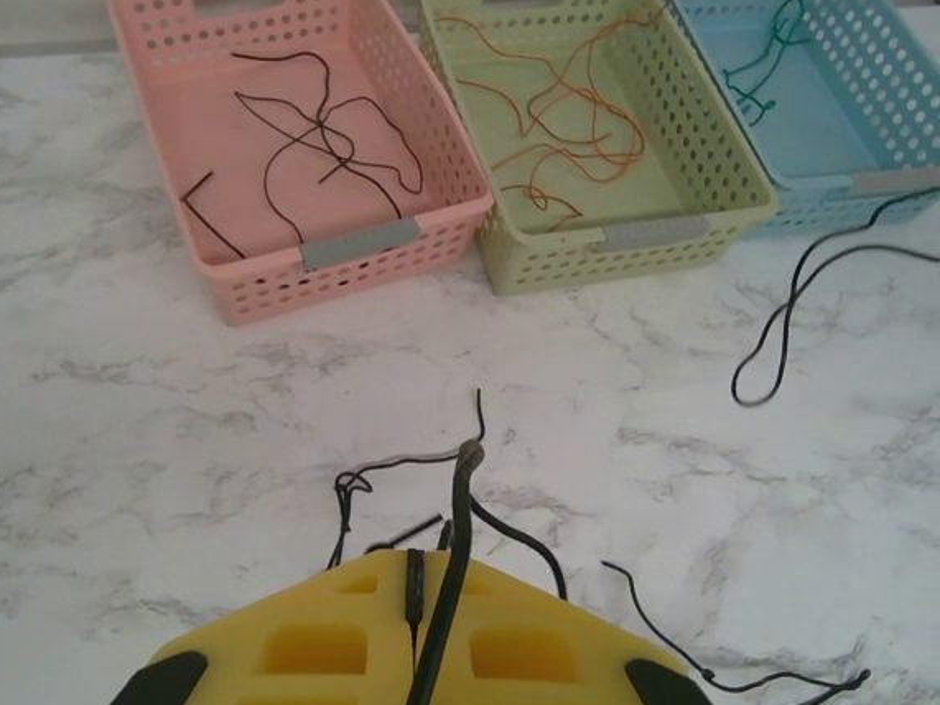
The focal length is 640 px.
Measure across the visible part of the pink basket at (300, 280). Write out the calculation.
Actual size ≈ 23.4 cm
Edges: (161, 169), (436, 78)
Apparent size = √((436 - 161)² + (169 - 78)²) = 290 px
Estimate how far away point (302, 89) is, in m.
0.574
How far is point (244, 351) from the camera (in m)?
0.465
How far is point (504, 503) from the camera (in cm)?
43.5
